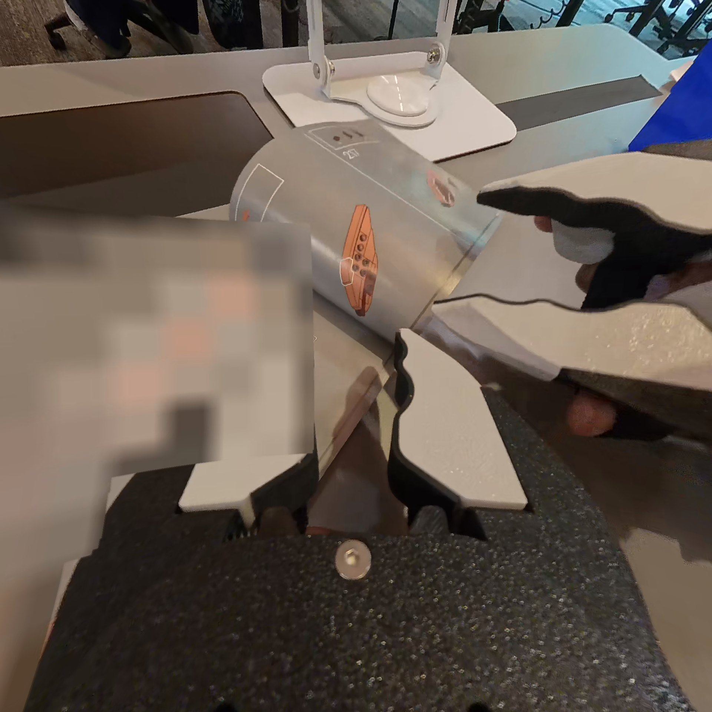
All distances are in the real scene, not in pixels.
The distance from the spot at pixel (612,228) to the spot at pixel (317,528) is 18.2 cm.
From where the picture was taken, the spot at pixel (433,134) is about 28.6 cm away.
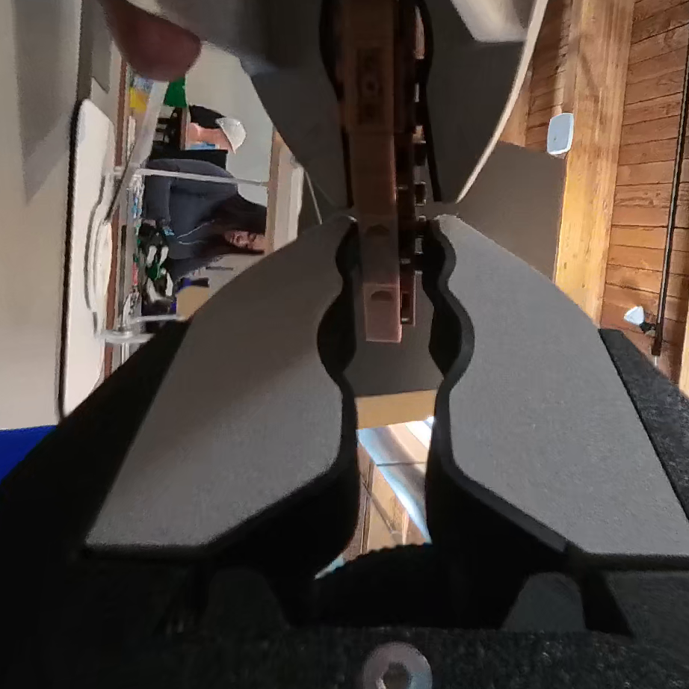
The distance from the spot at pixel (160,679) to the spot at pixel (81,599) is 1.5 cm.
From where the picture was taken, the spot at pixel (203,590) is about 6.8 cm away.
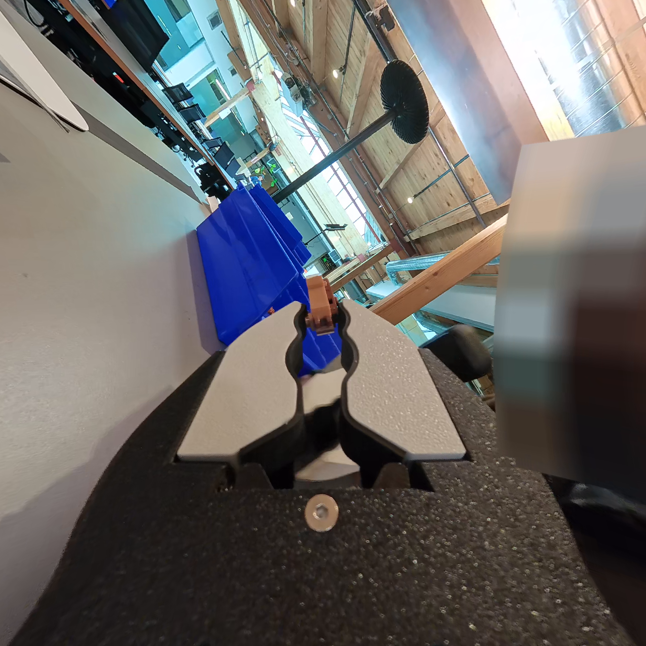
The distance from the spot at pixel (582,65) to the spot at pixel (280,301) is 206.7 cm.
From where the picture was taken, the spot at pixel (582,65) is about 140.6 cm away.
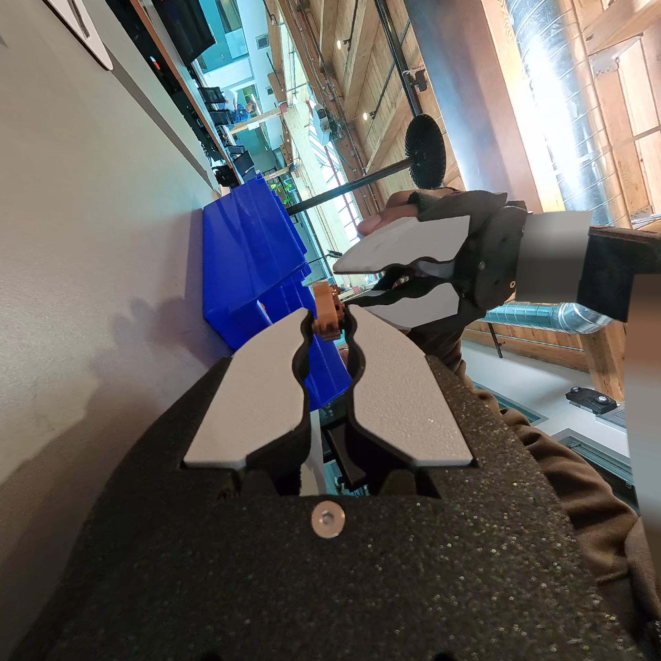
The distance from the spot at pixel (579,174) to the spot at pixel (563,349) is 214.2 cm.
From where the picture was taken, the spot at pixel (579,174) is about 160.2 cm away.
